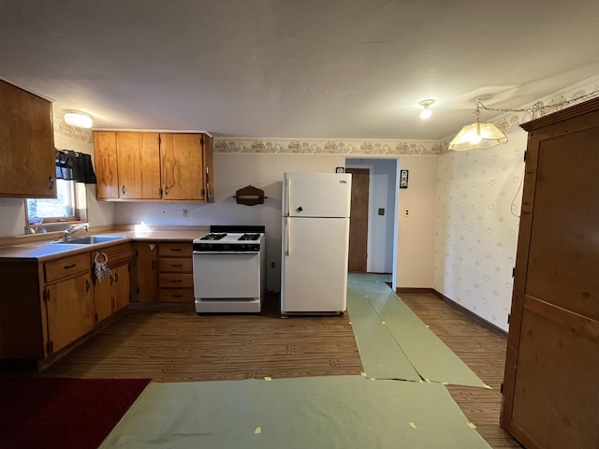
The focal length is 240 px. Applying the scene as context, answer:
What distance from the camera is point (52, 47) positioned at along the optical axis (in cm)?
140

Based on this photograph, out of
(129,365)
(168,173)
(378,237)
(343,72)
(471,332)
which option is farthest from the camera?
(378,237)

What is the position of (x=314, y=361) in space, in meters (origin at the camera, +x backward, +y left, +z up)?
(-2.05, -0.13, -1.18)

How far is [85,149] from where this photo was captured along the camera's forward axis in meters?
2.93

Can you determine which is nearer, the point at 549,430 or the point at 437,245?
the point at 549,430

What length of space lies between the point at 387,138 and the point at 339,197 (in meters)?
1.39

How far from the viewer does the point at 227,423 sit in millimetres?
1456

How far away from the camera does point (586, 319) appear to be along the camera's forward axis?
104 cm

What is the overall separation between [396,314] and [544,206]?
2056 mm

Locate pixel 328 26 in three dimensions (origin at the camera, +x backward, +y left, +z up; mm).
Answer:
(-1220, -146, 1015)

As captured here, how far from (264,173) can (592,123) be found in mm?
3029

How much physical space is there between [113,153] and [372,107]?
3141 millimetres

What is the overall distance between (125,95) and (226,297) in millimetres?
2202

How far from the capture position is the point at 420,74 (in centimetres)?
165

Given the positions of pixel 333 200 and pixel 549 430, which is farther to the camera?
pixel 333 200

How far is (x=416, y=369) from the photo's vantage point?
76.2 inches

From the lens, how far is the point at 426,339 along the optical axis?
7.82 ft

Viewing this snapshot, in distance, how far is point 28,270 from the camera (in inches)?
70.2

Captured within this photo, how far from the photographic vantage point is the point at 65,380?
1797 mm

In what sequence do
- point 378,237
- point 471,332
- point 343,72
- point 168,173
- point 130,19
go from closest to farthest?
1. point 130,19
2. point 343,72
3. point 471,332
4. point 168,173
5. point 378,237

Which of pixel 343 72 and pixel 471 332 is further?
pixel 471 332

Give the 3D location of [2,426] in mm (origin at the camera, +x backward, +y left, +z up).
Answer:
(-1432, 1789, -1214)

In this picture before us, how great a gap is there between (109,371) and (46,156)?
1957 mm
